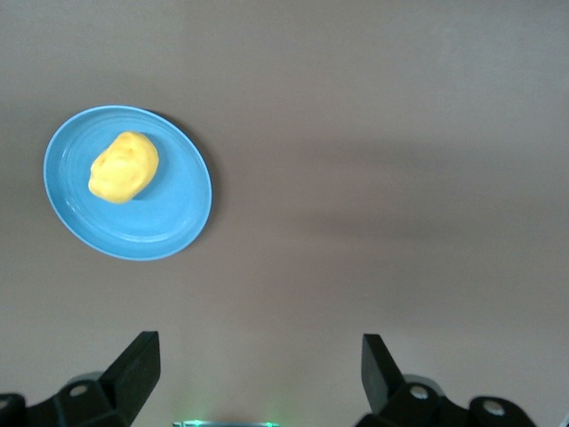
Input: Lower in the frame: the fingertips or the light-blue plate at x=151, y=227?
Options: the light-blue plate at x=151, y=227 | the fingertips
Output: the fingertips
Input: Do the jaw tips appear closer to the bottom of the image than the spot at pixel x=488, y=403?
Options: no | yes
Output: no
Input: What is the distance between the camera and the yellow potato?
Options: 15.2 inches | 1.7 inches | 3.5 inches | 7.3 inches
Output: 15.2 inches
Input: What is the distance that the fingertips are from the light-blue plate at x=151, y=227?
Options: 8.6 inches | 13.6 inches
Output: 13.6 inches
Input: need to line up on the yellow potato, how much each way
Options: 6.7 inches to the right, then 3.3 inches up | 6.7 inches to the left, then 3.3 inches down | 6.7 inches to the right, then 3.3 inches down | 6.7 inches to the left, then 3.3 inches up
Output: 6.7 inches to the left, then 3.3 inches up
